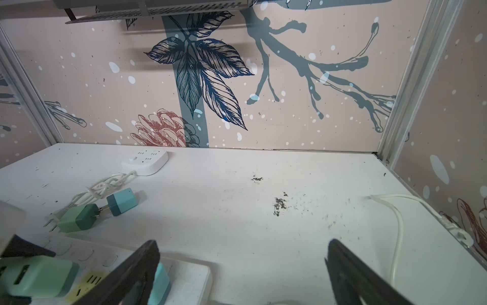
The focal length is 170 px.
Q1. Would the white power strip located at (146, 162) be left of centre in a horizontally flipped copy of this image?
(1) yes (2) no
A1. 2

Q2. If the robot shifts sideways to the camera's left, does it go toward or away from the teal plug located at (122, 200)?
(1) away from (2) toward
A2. 2

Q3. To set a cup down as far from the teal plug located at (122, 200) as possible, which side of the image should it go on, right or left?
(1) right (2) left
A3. 1

